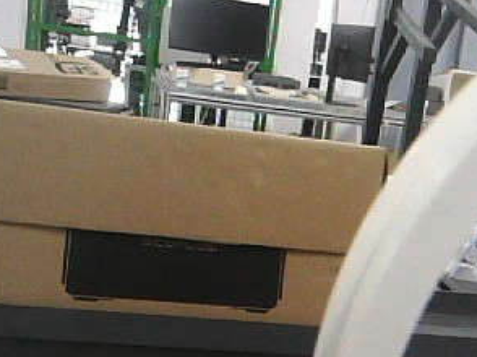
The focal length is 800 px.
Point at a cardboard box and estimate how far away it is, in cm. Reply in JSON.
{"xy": [98, 211], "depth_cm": 84.8}
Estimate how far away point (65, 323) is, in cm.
84.0
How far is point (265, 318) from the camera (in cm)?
91.4
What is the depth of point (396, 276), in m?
0.09
